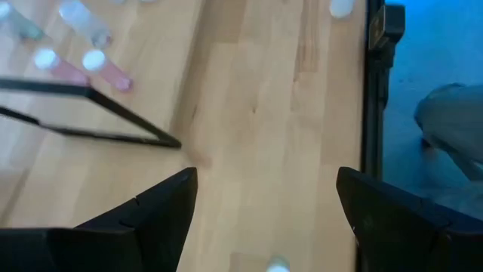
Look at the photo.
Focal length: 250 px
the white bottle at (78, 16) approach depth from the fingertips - 25.4 centimeters
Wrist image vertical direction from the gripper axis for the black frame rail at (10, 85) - up
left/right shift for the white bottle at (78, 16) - left 22.8 centimeters
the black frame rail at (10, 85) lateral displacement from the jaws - left 19.5 centimeters
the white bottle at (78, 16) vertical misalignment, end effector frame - up 9.8 centimeters
